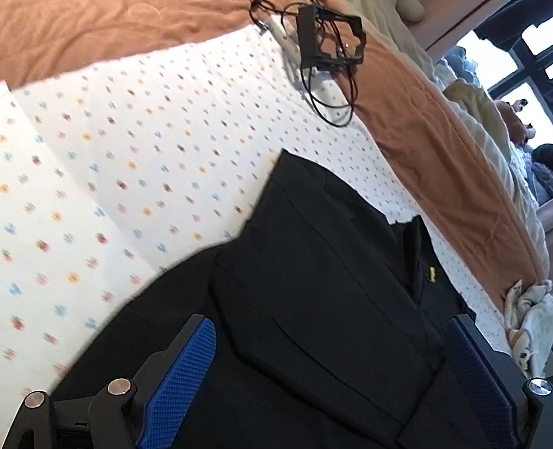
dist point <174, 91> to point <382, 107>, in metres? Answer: 0.426 metres
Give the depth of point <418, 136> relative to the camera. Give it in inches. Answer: 25.0 inches
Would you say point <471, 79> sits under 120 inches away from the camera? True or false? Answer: true
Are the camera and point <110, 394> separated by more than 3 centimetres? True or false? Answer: true
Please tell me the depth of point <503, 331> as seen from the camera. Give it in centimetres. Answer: 65.3 centimetres
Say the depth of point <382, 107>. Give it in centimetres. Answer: 61.0 centimetres
